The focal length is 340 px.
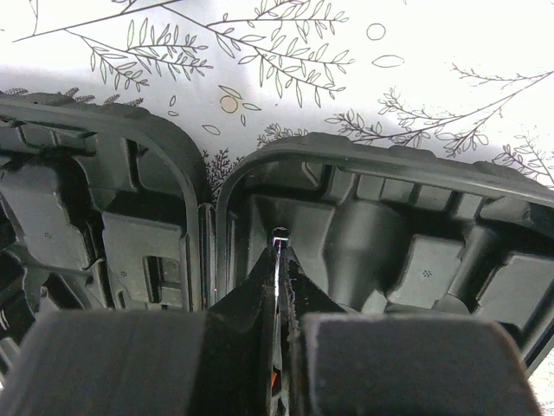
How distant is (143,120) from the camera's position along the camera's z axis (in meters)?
0.131

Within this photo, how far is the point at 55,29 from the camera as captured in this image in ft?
0.437

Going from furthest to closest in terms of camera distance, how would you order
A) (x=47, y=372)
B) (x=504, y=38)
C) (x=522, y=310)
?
(x=522, y=310)
(x=504, y=38)
(x=47, y=372)

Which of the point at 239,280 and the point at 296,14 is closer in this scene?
the point at 296,14

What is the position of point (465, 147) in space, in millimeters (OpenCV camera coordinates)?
(75, -26, 137)

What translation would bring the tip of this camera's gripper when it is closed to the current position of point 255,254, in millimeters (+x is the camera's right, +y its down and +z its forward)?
(-10, 1, 7)

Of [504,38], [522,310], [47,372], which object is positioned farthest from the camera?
[522,310]

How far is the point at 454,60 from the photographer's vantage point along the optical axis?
0.120 m

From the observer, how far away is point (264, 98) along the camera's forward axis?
0.449ft

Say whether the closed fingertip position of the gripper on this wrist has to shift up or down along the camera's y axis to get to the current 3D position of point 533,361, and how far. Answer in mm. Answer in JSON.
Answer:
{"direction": "down", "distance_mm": 46}

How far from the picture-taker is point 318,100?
135 mm

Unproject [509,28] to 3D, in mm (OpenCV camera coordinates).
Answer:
(77, -62, 113)

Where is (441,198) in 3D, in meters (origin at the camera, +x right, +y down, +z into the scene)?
(0.064, -0.005, 0.134)

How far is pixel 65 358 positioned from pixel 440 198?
5.27 inches

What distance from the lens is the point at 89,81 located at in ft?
0.468

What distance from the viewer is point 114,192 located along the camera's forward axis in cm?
15.9

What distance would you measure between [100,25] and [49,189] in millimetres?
71

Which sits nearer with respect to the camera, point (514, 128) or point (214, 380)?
point (214, 380)

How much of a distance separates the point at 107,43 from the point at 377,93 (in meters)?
0.108

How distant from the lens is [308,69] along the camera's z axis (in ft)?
0.423

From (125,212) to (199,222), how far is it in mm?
34

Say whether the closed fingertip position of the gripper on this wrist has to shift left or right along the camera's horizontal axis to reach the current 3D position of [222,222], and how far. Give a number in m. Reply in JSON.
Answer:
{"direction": "left", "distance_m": 0.023}

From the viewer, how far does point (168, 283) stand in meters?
0.167

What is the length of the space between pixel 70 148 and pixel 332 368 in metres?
0.163

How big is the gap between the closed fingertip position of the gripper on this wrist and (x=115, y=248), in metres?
0.075

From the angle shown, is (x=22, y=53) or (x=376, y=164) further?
(x=22, y=53)

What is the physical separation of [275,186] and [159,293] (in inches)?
3.27
